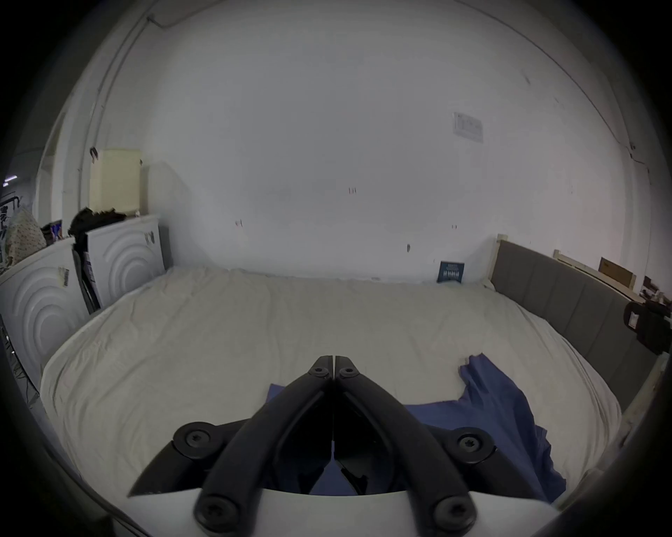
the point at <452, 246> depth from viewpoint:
105.3 centimetres.
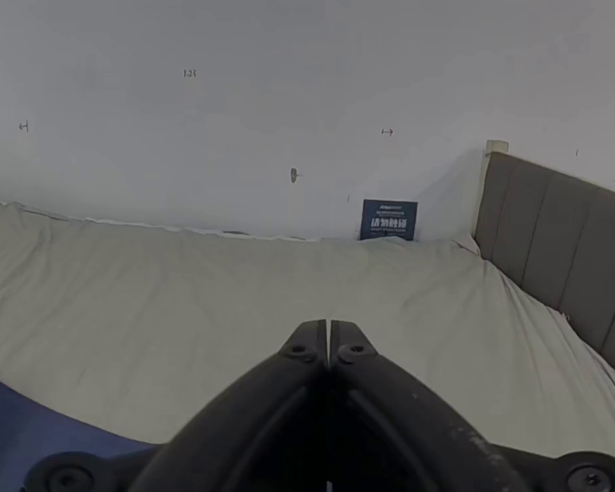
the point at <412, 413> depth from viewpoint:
7.1 centimetres.
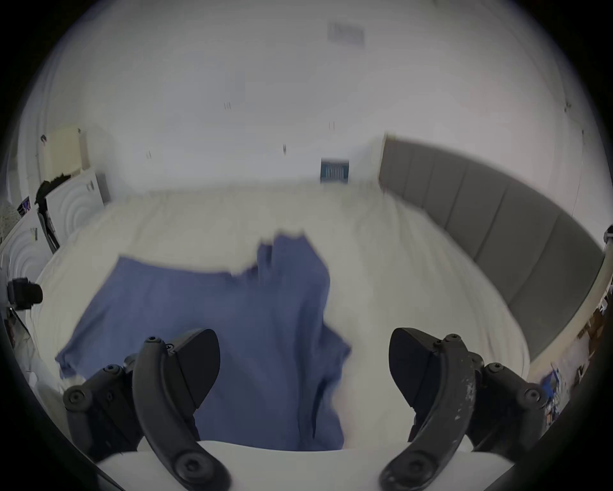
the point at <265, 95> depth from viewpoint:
77.1 centimetres.
